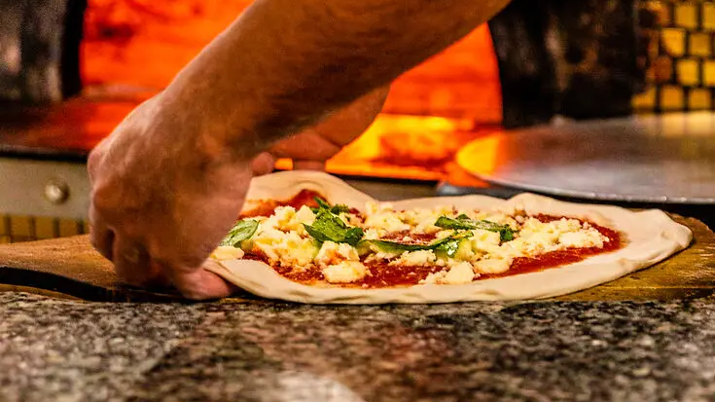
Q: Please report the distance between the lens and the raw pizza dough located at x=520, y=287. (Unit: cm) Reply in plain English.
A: The camera sees the raw pizza dough located at x=520, y=287 at a depth of 111.2 cm.
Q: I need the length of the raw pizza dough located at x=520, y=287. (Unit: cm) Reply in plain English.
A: Physically, the raw pizza dough located at x=520, y=287 is about 30.0 cm in length.
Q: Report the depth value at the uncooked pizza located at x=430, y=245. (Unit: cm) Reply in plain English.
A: The uncooked pizza located at x=430, y=245 lies at roughly 118.5 cm from the camera.
